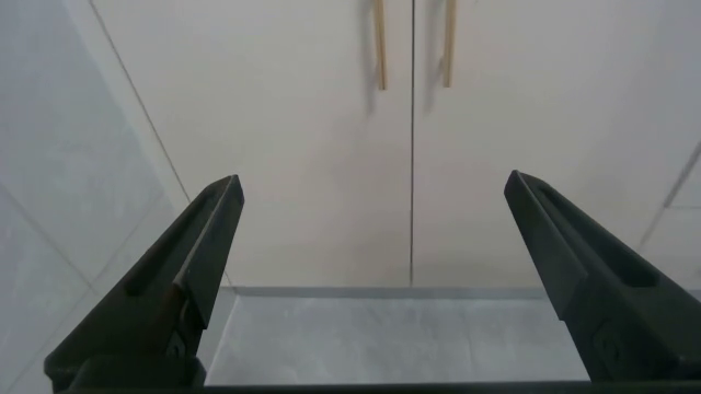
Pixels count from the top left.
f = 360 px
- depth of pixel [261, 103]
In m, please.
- The camera is 0.514 m from pixel [261, 103].
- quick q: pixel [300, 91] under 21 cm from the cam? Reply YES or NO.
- NO
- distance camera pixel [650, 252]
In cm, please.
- Depth: 65.6 cm.
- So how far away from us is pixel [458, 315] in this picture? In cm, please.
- It's 80.9 cm away.
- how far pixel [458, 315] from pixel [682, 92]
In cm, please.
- Close to 57.3 cm.
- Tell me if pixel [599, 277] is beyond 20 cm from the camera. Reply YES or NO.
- NO
